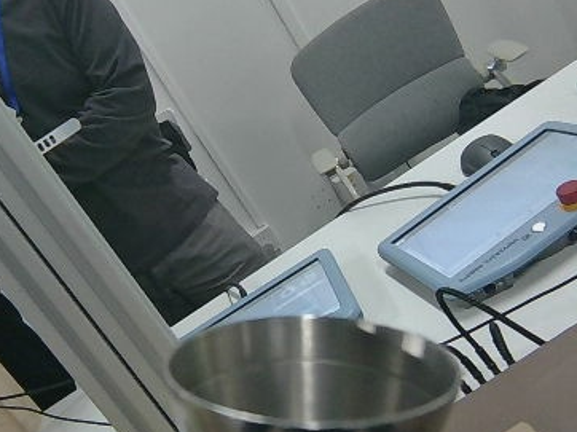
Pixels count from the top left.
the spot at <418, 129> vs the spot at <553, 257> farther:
spot at <418, 129>
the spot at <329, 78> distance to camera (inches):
80.3
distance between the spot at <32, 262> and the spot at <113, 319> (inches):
2.4
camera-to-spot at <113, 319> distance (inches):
17.5
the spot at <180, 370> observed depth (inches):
8.3
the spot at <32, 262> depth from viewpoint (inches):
16.7
